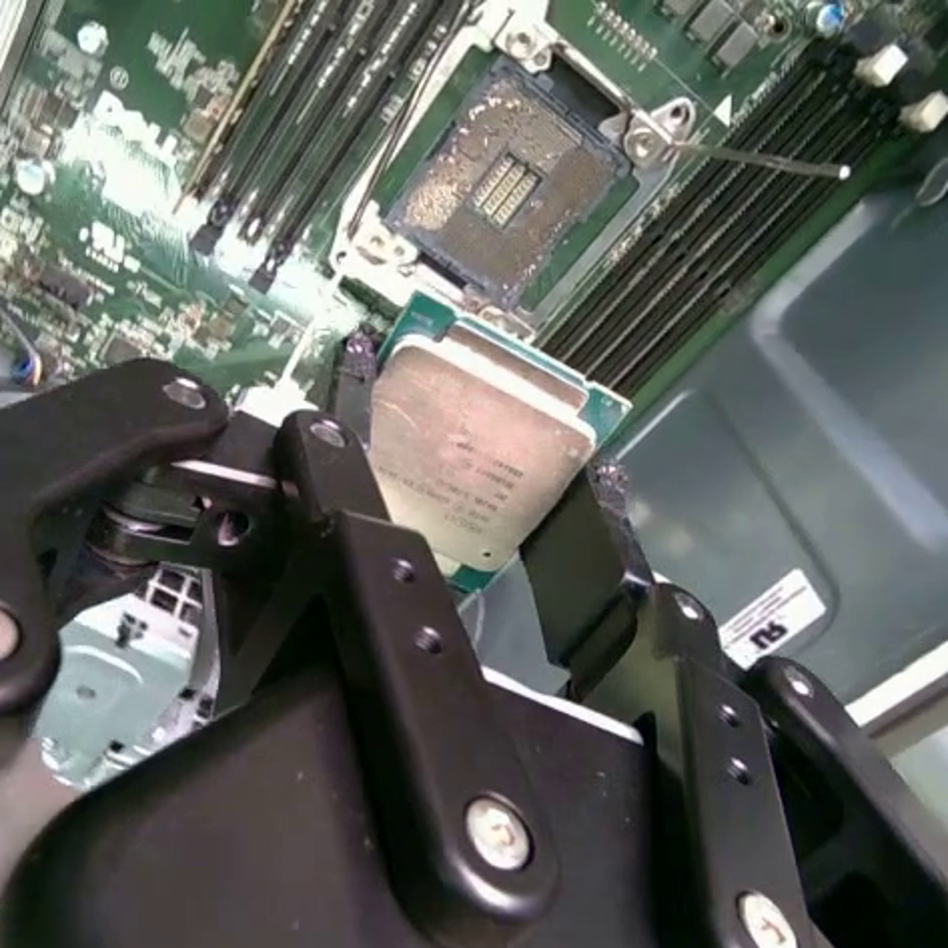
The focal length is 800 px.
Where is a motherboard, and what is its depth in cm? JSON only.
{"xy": [133, 121], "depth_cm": 23.4}
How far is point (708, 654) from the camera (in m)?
0.114
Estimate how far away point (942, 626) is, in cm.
15.6
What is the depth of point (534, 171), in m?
0.240
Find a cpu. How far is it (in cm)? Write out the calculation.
Position in the image: (471, 457)
Endpoints: (370, 391), (556, 502)
Size in pixels = sqrt((556 - 370)^2 + (502 - 391)^2) = 217 px
Real size: about 4.2 cm
Distance = focal length * real size / size in pixels = 800 * 4.2 / 217 = 15.5 cm
